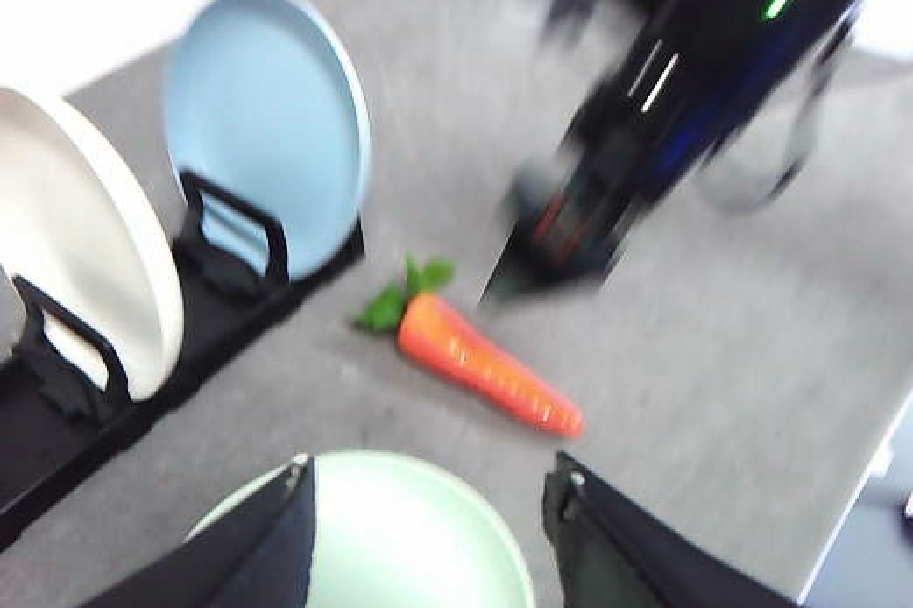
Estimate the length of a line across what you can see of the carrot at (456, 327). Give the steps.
Actual size ~ 15.8 cm
Edge pixels: (390, 285), (577, 406)
Apparent size = sqrt((577 - 390)**2 + (406 - 285)**2) = 223 px
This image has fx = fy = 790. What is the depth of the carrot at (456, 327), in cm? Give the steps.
Depth = focal length * actual size / apparent size = 790 * 15.8 / 223 = 56.0 cm
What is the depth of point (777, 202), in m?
0.65
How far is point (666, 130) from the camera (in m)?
0.36
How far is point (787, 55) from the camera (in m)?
0.33
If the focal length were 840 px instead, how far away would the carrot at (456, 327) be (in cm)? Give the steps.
Depth = focal length * actual size / apparent size = 840 * 15.8 / 223 = 59.5 cm
